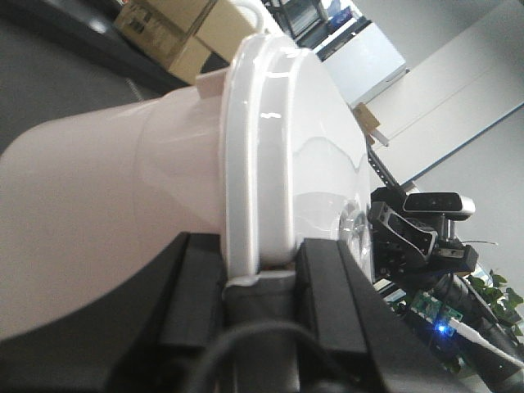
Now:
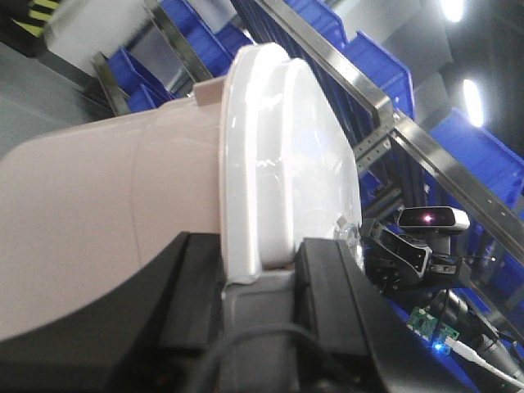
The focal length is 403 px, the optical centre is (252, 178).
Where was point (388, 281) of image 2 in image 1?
[394, 264]
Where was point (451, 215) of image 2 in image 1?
[458, 201]
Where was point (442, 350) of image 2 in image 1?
[446, 332]
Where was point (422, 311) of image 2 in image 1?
[426, 294]
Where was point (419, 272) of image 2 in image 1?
[425, 255]
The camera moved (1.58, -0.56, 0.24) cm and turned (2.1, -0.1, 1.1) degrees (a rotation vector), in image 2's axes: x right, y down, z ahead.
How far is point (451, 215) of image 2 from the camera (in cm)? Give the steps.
Match in image 1: (458, 201)
Lens distortion: small
Corrected for the turn = (458, 201) rotated by (-2.1, 0.1, -1.1) degrees = (460, 212)
Shift in x = 460 − 451 = 9 px, too small to triangulate
Depth by eye ≈ 47.2 cm
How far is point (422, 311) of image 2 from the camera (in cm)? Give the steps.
Match in image 1: (426, 294)
Lens distortion: small
Corrected for the turn = (426, 294) rotated by (-2.1, 0.1, -1.1) degrees = (431, 307)
Shift in x = 431 − 422 = 9 px, too small to triangulate
Depth by eye ≈ 49.8 cm
